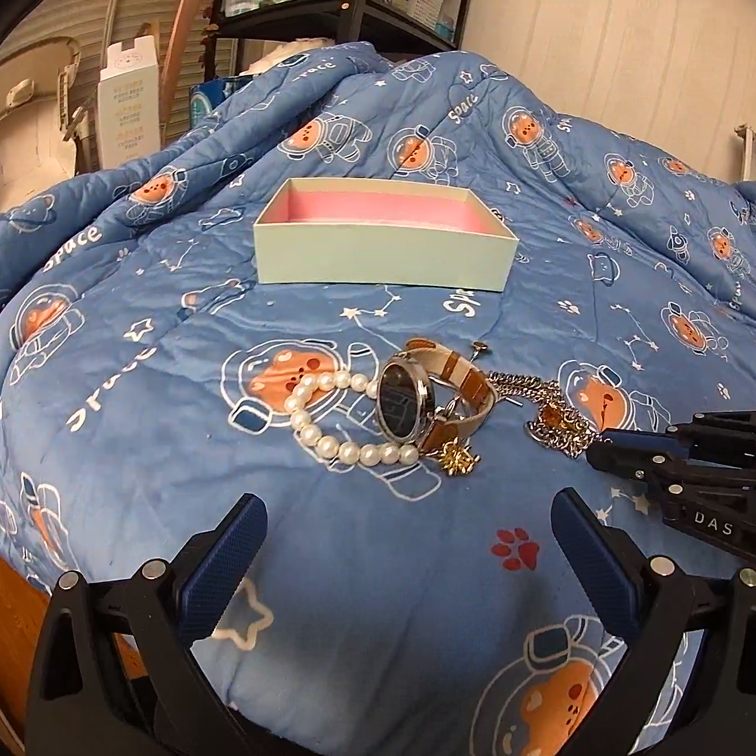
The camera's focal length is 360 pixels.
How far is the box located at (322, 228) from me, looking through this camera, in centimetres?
22.6 cm
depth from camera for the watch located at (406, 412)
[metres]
0.161 m
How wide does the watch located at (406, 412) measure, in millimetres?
53 mm
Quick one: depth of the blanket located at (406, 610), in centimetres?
11.2 cm
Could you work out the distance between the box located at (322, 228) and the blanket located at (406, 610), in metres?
0.232 m
